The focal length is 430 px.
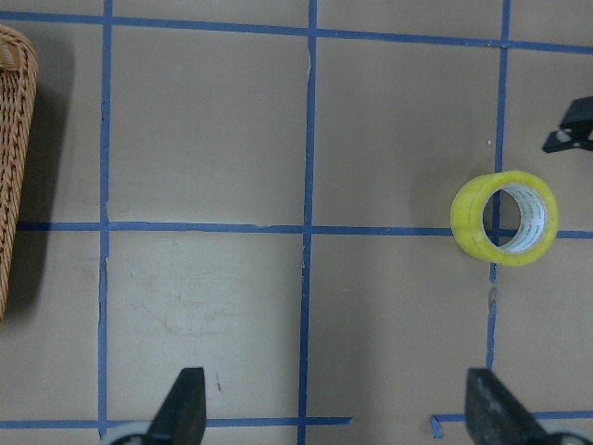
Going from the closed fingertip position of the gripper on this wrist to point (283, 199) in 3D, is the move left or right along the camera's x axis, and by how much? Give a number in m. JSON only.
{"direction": "left", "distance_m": 0.031}

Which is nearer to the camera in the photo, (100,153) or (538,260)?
(100,153)

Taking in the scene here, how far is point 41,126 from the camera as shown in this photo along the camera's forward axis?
0.492 m

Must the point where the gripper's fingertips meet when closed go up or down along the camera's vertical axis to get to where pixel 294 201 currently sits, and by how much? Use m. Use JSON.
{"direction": "up", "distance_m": 0.085}

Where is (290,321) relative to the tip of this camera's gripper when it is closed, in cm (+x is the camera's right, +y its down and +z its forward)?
(-2.3, 6.1, 36.5)

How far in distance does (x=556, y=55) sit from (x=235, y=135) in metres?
0.417

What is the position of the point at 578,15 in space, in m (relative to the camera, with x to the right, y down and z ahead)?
(0.356, -0.266, 0.543)

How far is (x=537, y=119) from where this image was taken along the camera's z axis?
0.544 m

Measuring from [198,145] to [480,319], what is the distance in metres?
0.412

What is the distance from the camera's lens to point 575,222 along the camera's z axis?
55.5 centimetres

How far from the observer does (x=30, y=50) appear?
0.423 metres

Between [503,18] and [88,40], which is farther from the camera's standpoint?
[503,18]

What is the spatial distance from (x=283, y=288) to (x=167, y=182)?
188mm

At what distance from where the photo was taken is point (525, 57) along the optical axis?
53.9 centimetres

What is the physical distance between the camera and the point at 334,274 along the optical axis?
0.528 metres

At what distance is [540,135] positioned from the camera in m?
0.546

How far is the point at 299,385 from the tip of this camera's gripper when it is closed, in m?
0.394

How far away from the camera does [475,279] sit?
0.545 metres

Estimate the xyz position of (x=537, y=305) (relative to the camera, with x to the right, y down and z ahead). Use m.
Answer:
(0.308, 0.105, 0.553)

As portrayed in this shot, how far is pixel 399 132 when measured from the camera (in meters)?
0.529

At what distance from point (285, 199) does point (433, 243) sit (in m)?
0.192

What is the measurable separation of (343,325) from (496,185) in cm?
24.4

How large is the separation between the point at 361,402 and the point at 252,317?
17.4 cm

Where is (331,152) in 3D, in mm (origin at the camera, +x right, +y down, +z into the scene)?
(39, -87, 522)
